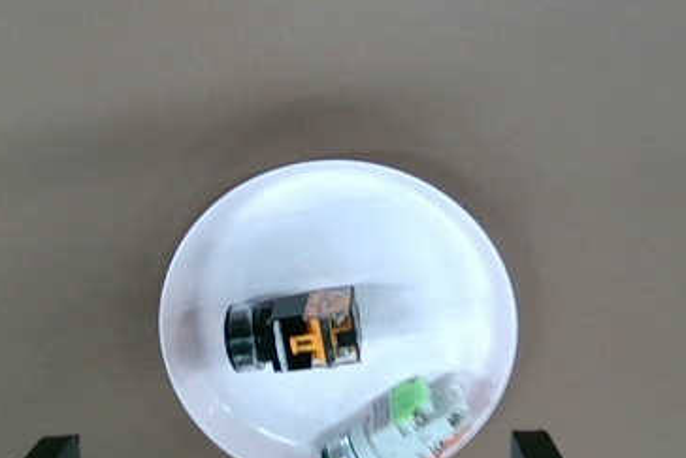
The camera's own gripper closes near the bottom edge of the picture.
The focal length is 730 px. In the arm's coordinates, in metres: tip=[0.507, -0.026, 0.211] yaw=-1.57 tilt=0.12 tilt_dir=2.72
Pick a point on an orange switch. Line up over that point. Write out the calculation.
Orange switch: pixel (296, 332)
Spot straight below the gripper: (338, 202)
Gap right in the image ≈ -0.020 m
Gap up in the image ≈ -0.060 m
Image right, in the arm's axes = (cos(yaw), sin(yaw)) = (cos(-1.57), sin(-1.57)) = (0.001, -1.000)
Image up, in the arm's axes = (-sin(yaw), cos(yaw)) = (1.000, 0.001)
Move = gap right × image right + gap up × image up = -0.020 × (0.001, -1.000) + (-0.060) × (1.000, 0.001) = (-0.060, 0.020) m
Target = tip + move = (0.507, -0.026) + (-0.060, 0.020) = (0.447, -0.006) m
Distance to move = √((-0.060)² + 0.020²) = 0.063 m
Lined up already (within 0.02 m)? 0.063 ≥ 0.02, so no
